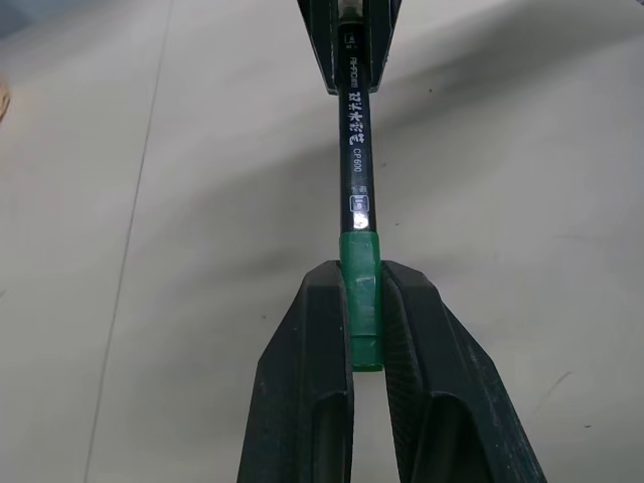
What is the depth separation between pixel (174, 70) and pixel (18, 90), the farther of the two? 4.7 inches
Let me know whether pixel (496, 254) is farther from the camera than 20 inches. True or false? false
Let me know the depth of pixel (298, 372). 2.5 inches
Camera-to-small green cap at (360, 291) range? 3.6 inches
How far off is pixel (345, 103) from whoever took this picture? 4.7 inches
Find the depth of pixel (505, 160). 8.9 inches
